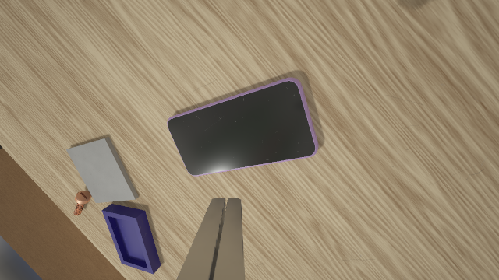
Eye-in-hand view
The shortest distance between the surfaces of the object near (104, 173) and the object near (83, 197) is 0.6 cm.
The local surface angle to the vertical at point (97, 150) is 90°.
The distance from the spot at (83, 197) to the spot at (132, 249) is 10.5 cm.
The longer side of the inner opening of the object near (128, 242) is 8.4 cm.
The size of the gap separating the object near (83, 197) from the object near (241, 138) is 19.8 cm.
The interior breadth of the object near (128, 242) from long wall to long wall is 4.8 cm.
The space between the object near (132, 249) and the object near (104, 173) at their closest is 0.6 cm.
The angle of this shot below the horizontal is 60°.
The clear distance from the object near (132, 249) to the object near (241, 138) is 11.6 cm.
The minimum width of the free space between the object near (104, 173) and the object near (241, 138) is 10.2 cm.
